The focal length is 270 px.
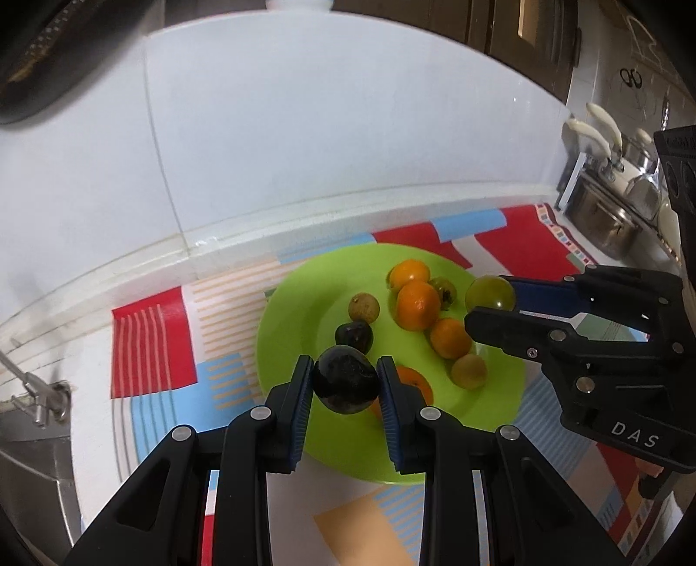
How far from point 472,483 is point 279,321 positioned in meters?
0.178

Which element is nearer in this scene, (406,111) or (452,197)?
(406,111)

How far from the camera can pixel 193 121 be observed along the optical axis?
0.145 meters

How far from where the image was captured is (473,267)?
287 millimetres

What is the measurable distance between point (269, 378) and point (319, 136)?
0.199 m

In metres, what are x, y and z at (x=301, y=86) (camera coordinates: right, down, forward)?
(-0.034, -0.165, 0.162)

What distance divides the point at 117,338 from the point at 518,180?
59.9 cm

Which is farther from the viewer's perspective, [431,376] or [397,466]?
[431,376]

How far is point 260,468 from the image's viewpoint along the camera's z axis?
5.7 centimetres

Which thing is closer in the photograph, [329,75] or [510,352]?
[510,352]

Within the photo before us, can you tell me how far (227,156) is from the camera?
0.592 feet

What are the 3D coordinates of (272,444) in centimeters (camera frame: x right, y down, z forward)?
(-2.1, 4.3, 6.7)

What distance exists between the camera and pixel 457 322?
19.4 cm

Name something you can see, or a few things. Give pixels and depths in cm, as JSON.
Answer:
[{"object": "dark plum", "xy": [345, 380], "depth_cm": 9.7}, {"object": "green plate", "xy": [300, 330], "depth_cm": 20.4}]

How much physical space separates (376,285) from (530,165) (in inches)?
15.25

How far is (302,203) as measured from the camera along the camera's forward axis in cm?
24.7

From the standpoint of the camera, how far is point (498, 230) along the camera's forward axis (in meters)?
0.343

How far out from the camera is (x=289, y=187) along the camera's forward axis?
228 mm
